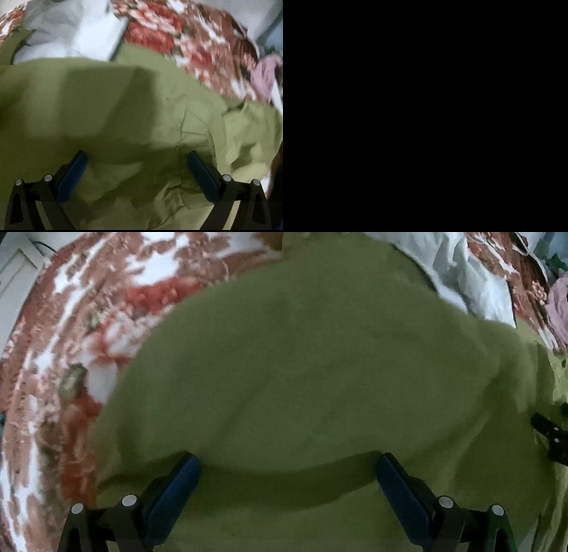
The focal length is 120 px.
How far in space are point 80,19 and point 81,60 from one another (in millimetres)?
123

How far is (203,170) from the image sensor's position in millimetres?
79

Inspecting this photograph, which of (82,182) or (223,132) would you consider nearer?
(82,182)

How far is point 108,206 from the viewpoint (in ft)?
0.28

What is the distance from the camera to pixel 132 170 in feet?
0.34

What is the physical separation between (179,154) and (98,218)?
103mm

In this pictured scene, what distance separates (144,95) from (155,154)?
0.205ft

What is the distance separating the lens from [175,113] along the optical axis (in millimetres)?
135

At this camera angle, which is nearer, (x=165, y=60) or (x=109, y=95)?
(x=109, y=95)

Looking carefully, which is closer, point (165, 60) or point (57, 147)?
point (57, 147)

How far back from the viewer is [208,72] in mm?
264

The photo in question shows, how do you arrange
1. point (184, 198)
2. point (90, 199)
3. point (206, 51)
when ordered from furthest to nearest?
point (206, 51), point (184, 198), point (90, 199)

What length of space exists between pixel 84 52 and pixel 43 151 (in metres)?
0.13

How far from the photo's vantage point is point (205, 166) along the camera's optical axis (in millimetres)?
81

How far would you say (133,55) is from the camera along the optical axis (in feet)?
0.49

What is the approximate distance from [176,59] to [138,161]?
23.4 cm

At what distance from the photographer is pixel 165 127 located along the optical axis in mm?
126

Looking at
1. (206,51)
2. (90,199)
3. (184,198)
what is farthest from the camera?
(206,51)

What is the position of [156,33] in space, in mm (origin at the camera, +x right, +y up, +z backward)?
(43, 220, -279)

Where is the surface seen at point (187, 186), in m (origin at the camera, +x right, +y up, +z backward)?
(0.050, -0.076, -0.109)

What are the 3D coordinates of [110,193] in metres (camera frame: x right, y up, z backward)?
(-0.027, -0.069, -0.090)

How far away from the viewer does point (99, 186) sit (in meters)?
0.09

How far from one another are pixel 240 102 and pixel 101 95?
0.792 feet
